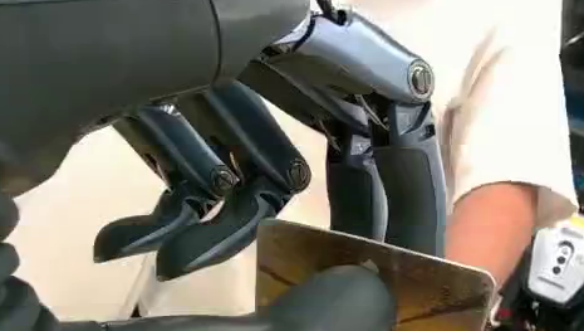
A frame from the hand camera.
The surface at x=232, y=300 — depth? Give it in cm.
69.3 cm.
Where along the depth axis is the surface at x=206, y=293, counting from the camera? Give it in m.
0.704 m.
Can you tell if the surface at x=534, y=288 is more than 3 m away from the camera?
No.
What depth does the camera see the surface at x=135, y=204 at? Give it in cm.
66.6 cm.
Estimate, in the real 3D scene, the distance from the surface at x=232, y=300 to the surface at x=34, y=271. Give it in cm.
22.0 cm.
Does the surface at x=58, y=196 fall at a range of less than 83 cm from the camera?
Yes.
